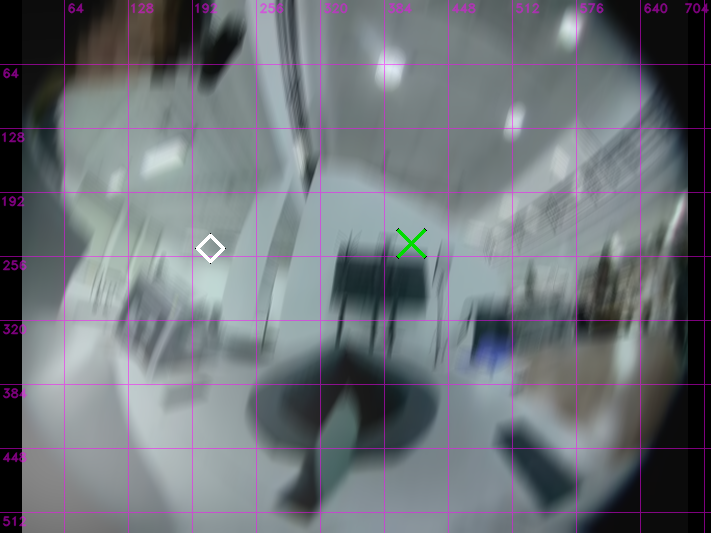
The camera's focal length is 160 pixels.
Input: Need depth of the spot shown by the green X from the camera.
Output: Roughly 7.9 ft from the viewpoint.
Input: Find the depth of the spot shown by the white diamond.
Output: 13.8 ft, roughly.
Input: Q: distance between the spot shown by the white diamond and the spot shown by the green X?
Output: roughly 19.5 ft
